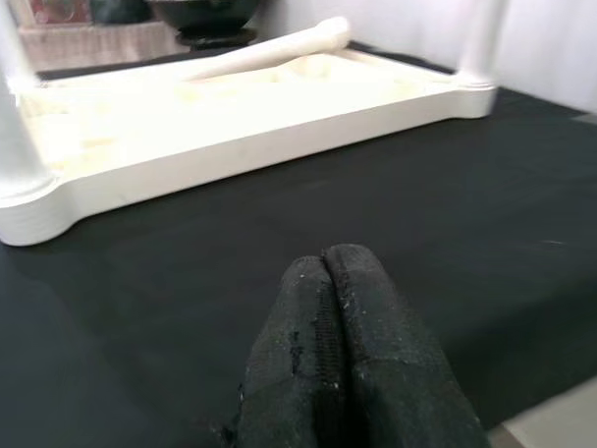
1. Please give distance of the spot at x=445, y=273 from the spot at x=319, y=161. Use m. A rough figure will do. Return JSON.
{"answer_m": 0.18}
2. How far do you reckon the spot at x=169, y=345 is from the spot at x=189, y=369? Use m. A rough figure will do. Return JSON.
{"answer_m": 0.02}
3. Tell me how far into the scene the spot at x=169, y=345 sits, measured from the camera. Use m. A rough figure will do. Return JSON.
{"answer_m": 0.22}
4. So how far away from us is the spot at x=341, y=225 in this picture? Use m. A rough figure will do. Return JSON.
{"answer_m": 0.31}
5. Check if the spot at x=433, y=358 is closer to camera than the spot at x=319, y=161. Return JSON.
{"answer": true}
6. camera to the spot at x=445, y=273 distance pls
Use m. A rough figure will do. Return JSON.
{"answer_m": 0.26}
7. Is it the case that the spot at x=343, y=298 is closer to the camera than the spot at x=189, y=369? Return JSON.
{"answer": true}
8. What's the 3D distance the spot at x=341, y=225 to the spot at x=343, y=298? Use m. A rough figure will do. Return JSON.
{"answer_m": 0.24}
